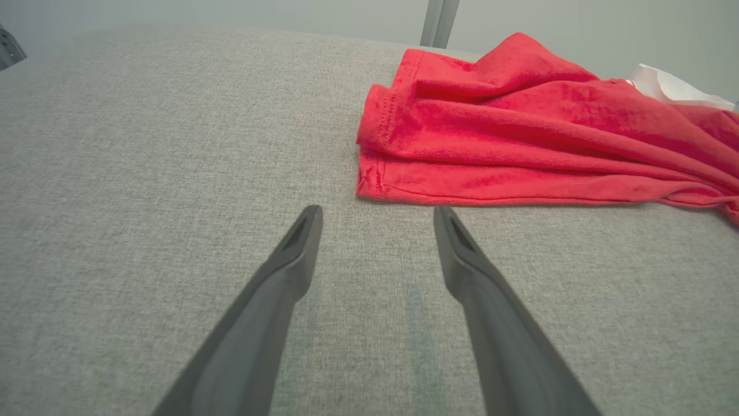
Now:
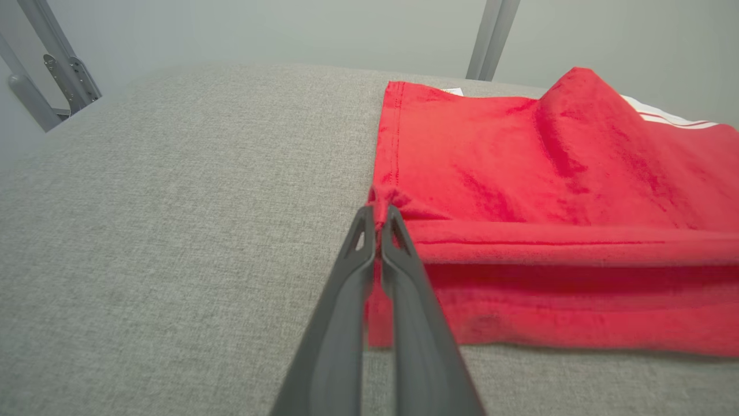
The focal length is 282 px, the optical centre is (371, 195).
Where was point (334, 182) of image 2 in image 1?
[256, 123]
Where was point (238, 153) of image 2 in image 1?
[161, 100]
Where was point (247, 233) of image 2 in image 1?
[163, 166]
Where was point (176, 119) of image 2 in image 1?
[101, 72]
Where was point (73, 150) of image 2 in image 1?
out of view
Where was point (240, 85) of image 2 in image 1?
[172, 42]
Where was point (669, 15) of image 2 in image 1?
out of view
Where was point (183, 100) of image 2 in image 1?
[111, 56]
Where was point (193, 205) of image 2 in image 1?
[111, 144]
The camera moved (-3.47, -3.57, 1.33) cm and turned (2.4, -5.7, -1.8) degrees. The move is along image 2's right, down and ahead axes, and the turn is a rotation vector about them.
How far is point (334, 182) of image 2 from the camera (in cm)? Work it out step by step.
In image 1: (256, 123)
Lens distortion: small
Without the rotation = (256, 123) rotated by (-2.4, 5.7, 1.8) degrees = (290, 135)
Parallax in y = 135 − 182 = -47 px
Pixels from centre = 135 − 195 = -60 px
Depth = (focal length × move down − pixels from centre × move ahead) ÷ parallax = (282 × (-3.57) − (-60) × 1.33) ÷ (-47) = (-1006.74 − (-79.8)) ÷ (-47) = -926.94 ÷ (-47) = 19.7 cm
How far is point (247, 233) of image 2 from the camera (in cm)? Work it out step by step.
In image 1: (163, 166)
Lens distortion: small
Without the rotation = (163, 166) rotated by (-2.4, 5.7, 1.8) degrees = (205, 174)
Parallax in y = 174 − 233 = -59 px
Pixels from centre = 174 − 195 = -21 px
Depth = (focal length × move down − pixels from centre × move ahead) ÷ parallax = (282 × (-3.57) − (-21) × 1.33) ÷ (-59) = (-1006.74 − (-27.93)) ÷ (-59) = -978.81 ÷ (-59) = 16.6 cm
